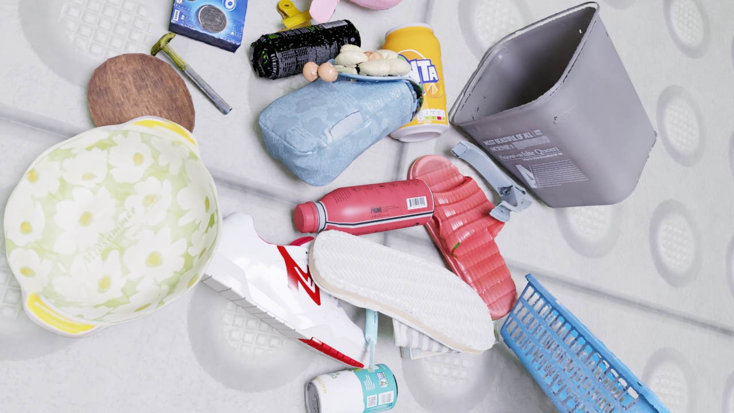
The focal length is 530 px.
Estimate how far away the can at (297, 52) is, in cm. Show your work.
Edge pixels: (250, 60), (360, 37)
Actual span across the line of sight ≈ 13.8 cm
Span in pixels = √((360 − 250)² + (60 − 37)²) = 112 px
Depth = focal length × actual span ÷ span in pixels = 530 × 13.8 ÷ 112 = 65.3 cm
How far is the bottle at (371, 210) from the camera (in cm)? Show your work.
Edge pixels: (293, 218), (433, 201)
Actual span across the line of sight ≈ 17.6 cm
Span in pixels = √((433 − 293)² + (218 − 201)²) = 141 px
Depth = focal length × actual span ÷ span in pixels = 530 × 17.6 ÷ 141 = 66.2 cm
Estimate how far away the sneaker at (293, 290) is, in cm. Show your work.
Edge pixels: (205, 270), (366, 350)
Actual span across the line of sight ≈ 20.3 cm
Span in pixels = √((366 − 205)² + (350 − 270)²) = 180 px
Depth = focal length × actual span ÷ span in pixels = 530 × 20.3 ÷ 180 = 59.8 cm
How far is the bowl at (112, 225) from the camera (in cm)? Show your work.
Edge pixels: (6, 260), (214, 186)
Actual span across the line of sight ≈ 21.4 cm
Span in pixels = √((214 − 6)² + (260 − 186)²) = 221 px
Depth = focal length × actual span ÷ span in pixels = 530 × 21.4 ÷ 221 = 51.3 cm
